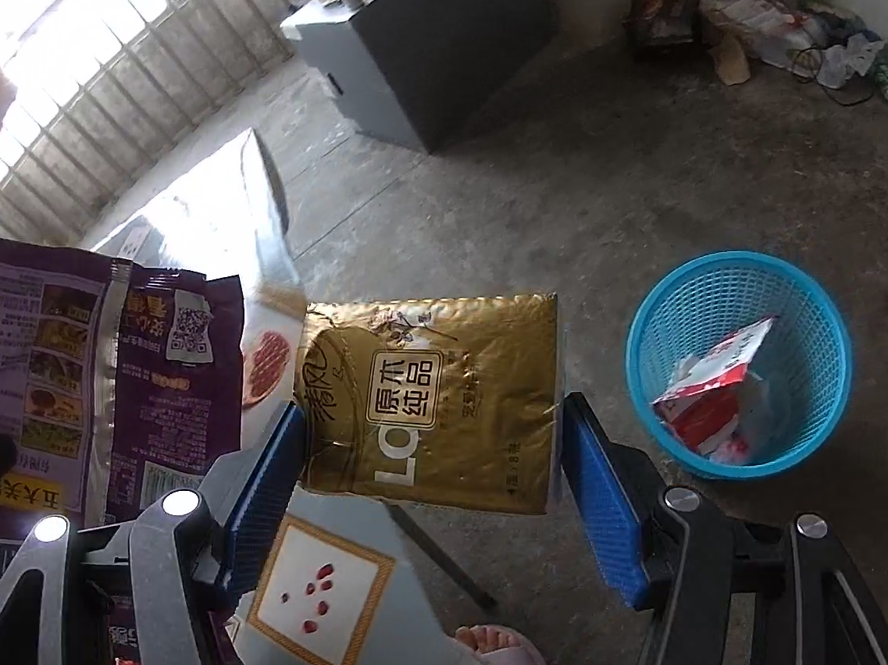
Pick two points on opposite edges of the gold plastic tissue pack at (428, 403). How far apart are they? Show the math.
Real size ≈ 4.8 cm
Endpoints: (428, 300), (428, 503)
Size in the image = 503 − 300 = 203 px
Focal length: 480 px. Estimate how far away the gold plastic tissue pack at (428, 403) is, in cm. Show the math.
Depth = focal length × real size ÷ size in the image = 480 × 4.8 ÷ 203 = 11.3 cm
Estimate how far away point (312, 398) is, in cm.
11.5
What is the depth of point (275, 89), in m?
1.960
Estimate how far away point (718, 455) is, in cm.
51.3
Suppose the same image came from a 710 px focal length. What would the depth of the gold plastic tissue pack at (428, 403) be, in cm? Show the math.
Depth = focal length × real size ÷ size in the image = 710 × 4.8 ÷ 203 = 16.8 cm
